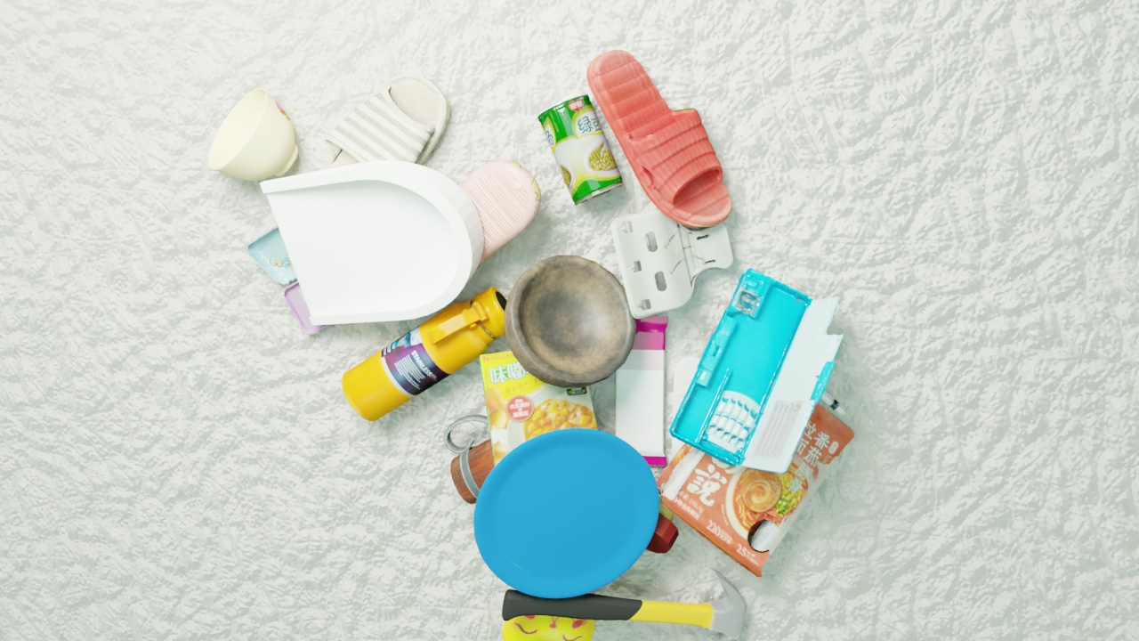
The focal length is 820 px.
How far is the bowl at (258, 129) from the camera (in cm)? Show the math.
Edge pixels: (256, 89), (256, 181)
Physical size across the view ≈ 11.7 cm
Size in pixels = 181 - 89 = 92 px
Distance = focal length · physical size / size in pixels = 820 · 11.7 / 92 = 104.3 cm
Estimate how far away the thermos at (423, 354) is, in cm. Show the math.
Edge pixels: (347, 402), (506, 300)
Physical size across the view ≈ 24.0 cm
Size in pixels = √((506 - 347)² + (402 - 300)²) = 189 px
Distance = focal length · physical size / size in pixels = 820 · 24.0 / 189 = 104.1 cm
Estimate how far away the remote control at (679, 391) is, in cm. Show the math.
Edge pixels: (689, 355), (671, 454)
Physical size across the view ≈ 12.9 cm
Size in pixels = √((689 - 671)² + (454 - 355)²) = 101 px
Distance = focal length · physical size / size in pixels = 820 · 12.9 / 101 = 104.7 cm
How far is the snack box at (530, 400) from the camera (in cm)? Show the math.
Edge pixels: (481, 355), (497, 463)
Physical size across the view ≈ 13.5 cm
Size in pixels = √((497 - 481)² + (463 - 355)²) = 109 px
Distance = focal length · physical size / size in pixels = 820 · 13.5 / 109 = 101.6 cm
